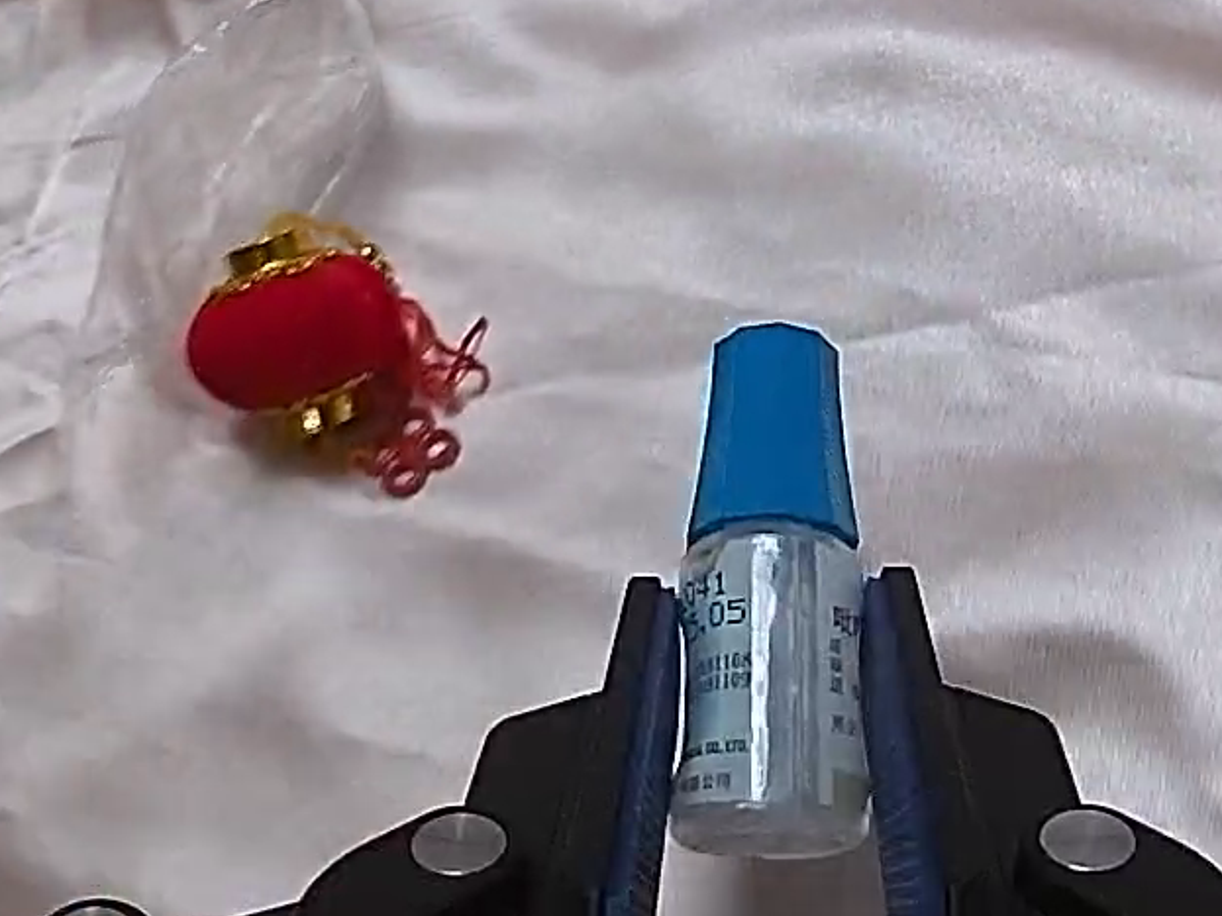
Judging by the image, how wide do you think the small blue-capped bottle is?
1.8 centimeters

